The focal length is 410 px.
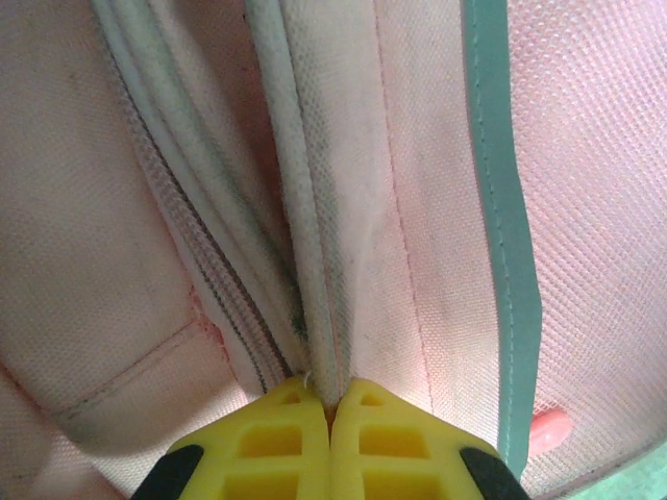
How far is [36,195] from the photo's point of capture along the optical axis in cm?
7.4

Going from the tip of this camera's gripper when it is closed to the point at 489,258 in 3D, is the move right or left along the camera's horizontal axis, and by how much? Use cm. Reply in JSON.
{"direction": "right", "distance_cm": 4.1}

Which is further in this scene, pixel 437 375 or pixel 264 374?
pixel 437 375

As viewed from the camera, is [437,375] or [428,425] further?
[437,375]

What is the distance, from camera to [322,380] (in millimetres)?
84

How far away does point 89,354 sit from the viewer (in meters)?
0.08

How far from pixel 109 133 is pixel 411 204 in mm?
66

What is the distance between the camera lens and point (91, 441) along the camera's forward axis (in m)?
0.08

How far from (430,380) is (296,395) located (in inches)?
1.79

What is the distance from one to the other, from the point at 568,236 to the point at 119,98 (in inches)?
4.43

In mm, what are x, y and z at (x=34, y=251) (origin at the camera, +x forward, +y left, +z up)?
(75, 54, 0)

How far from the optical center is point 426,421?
72 mm

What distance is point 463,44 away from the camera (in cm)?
9.0

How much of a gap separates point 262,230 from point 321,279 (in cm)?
1.6

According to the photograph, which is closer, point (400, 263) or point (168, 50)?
point (168, 50)

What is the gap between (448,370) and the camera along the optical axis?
113 mm

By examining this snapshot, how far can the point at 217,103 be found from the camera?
0.08 metres

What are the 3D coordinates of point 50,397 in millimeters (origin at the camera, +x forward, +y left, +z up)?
(79, 54, -28)

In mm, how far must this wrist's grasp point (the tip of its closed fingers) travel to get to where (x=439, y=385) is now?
37

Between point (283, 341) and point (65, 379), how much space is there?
43 mm

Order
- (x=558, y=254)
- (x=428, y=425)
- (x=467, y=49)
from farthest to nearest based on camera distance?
(x=558, y=254)
(x=467, y=49)
(x=428, y=425)

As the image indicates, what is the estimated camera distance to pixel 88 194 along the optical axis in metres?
0.08

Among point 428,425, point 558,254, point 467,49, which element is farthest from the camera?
point 558,254

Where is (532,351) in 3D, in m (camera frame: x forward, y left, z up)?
(0.118, -0.059, -0.028)

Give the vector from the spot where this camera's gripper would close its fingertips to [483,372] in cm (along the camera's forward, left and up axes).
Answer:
(2.2, -4.3, 0.1)

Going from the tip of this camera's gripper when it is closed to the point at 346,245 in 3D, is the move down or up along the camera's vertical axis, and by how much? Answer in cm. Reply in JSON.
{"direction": "up", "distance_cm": 3.6}
